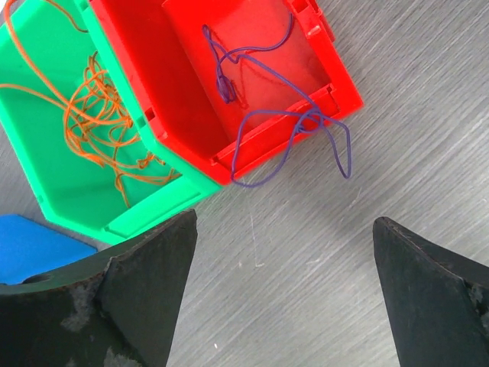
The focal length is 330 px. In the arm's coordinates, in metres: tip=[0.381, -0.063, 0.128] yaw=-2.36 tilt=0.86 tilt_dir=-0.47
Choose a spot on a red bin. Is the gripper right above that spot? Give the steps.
Red bin: pixel (150, 27)
Going straight down, the gripper lands at: (336, 196)
Gap right in the picture ≈ -0.134 m
Gap up in the picture ≈ 0.127 m
Picture right, in the arm's axes = (cos(yaw), sin(yaw)) = (cos(-2.36), sin(-2.36)) = (-0.710, -0.704)
Picture up, in the arm's axes = (-sin(yaw), cos(yaw)) = (0.704, -0.710)
Move = gap right · picture right + gap up · picture up = -0.134 · (-0.710, -0.704) + 0.127 · (0.704, -0.710) = (0.185, 0.004) m
New position = tip + move = (0.381, -0.063) + (0.185, 0.004) = (0.566, -0.059) m
Distance to move = √(0.185² + 0.004²) = 0.185 m
Lined up (within 0.02 m)? 0.185 ≥ 0.02, so no
